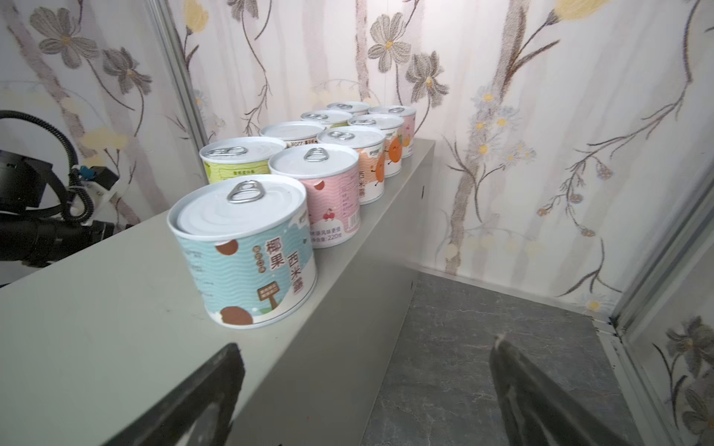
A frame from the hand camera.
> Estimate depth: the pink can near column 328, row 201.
about 7.7 in
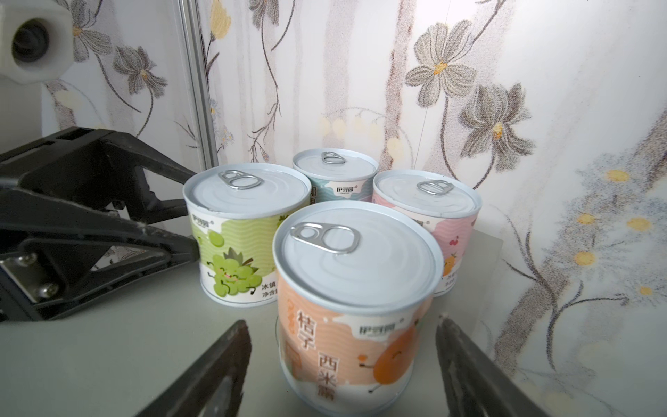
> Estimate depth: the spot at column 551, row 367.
about 13.6 in
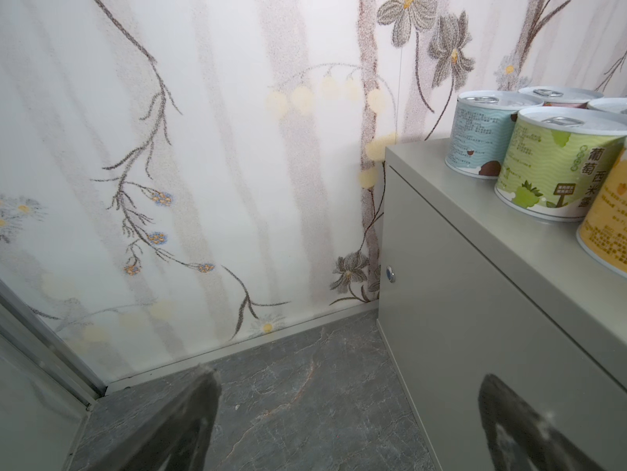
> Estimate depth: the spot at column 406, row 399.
about 16.6 in
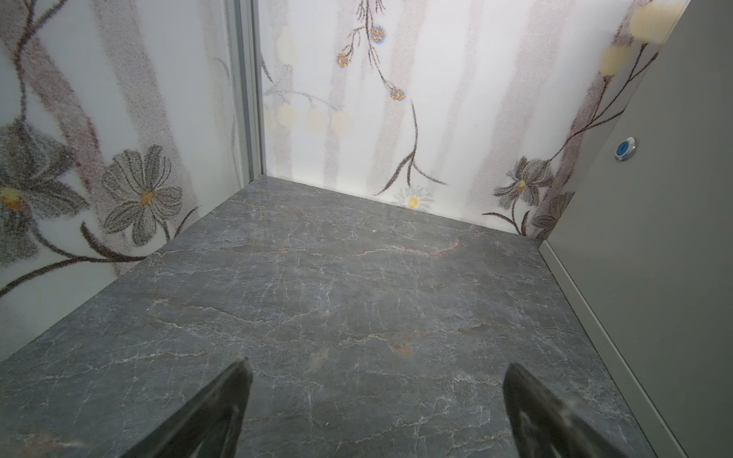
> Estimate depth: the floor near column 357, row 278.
about 11.9 in
